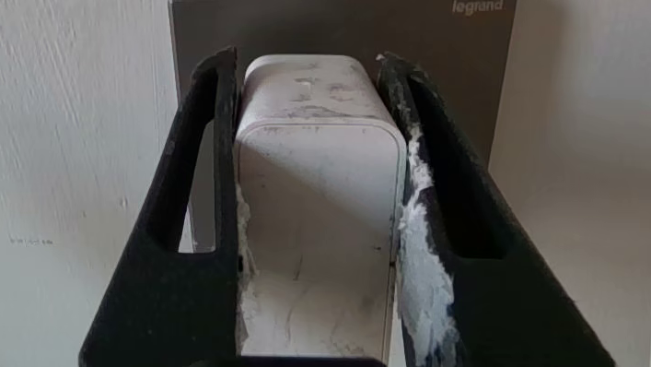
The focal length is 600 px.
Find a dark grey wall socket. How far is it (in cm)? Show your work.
Pixel: (449, 28)
Edge pixels: (170, 11), (504, 69)
Size in the image = √((504 - 170)² + (69 - 11)²) = 339 px
Physical size ≈ 8.7 cm
Depth = focal length × physical size / size in the image = 600 × 8.7 / 339 = 15.4 cm
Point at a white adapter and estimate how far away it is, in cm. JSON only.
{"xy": [317, 176], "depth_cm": 9.5}
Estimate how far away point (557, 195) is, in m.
0.182
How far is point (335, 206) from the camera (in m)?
0.097
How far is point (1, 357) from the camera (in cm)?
20.1
